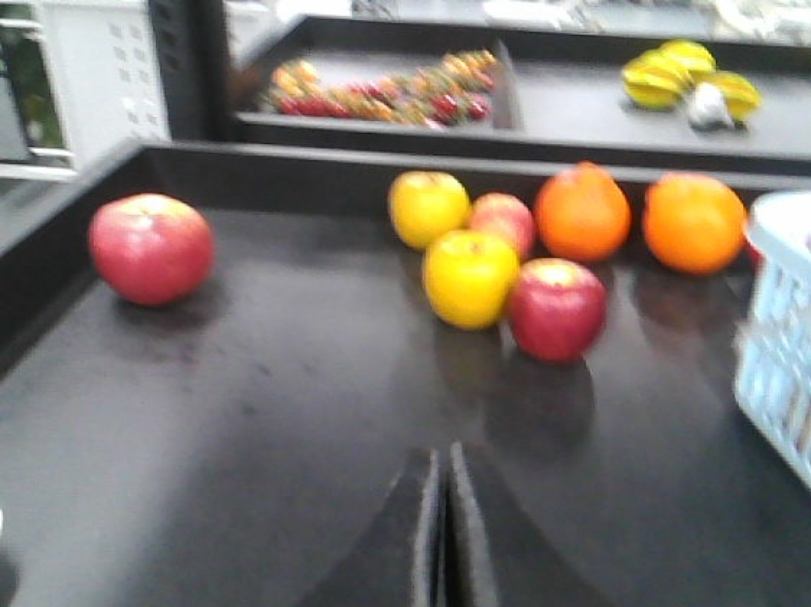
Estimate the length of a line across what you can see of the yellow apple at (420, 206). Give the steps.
Physical size ~ 8.1 cm
Endpoints: (391, 223), (460, 184)
Size in the image = sqrt((460 - 391)**2 + (223 - 184)**2) = 79 px
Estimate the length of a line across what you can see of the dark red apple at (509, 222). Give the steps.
Physical size ~ 7.2 cm
Endpoints: (474, 201), (534, 238)
Size in the image = sqrt((534 - 474)**2 + (238 - 201)**2) = 70 px
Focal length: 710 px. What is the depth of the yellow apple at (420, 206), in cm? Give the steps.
Distance from the camera = focal length * physical size / size in the image = 710 * 8.1 / 79 = 72.8 cm
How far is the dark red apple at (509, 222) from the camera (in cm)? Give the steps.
Distance from the camera = focal length * physical size / size in the image = 710 * 7.2 / 70 = 73.0 cm
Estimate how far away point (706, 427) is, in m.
0.53
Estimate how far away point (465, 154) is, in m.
0.87
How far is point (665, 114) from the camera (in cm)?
122.7
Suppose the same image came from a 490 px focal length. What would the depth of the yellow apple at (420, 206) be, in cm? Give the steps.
Distance from the camera = focal length * physical size / size in the image = 490 * 8.1 / 79 = 50.2 cm
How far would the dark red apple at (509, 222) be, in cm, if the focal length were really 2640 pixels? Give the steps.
Distance from the camera = focal length * physical size / size in the image = 2640 * 7.2 / 70 = 271.5 cm
